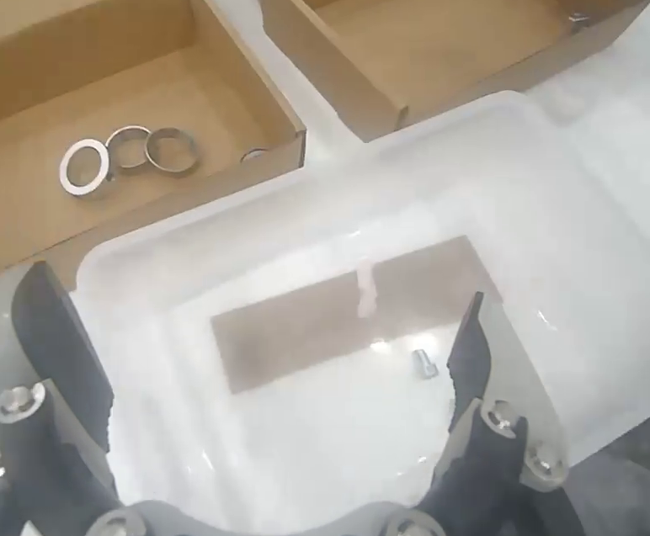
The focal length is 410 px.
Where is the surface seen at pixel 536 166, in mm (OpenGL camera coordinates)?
(190, 92, -386)

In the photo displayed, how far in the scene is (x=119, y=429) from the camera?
10.11 inches

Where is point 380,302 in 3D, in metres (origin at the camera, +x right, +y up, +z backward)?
(0.042, -0.026, -0.317)

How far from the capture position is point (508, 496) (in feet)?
0.245

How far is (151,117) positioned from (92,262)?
0.164 metres

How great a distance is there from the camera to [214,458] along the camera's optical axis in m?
0.259

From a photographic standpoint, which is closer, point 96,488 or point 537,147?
point 96,488

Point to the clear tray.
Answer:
(592, 213)

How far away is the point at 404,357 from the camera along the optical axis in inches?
11.84

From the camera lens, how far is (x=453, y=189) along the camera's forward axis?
0.367 meters

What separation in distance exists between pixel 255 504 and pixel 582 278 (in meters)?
0.301

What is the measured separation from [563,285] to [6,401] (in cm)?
36.6

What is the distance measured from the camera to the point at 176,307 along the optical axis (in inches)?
11.70

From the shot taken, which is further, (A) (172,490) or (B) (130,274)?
(B) (130,274)

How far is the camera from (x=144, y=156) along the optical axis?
1.136ft

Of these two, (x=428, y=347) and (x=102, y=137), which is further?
(x=102, y=137)

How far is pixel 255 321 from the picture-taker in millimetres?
300

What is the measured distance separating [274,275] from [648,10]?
0.560 meters
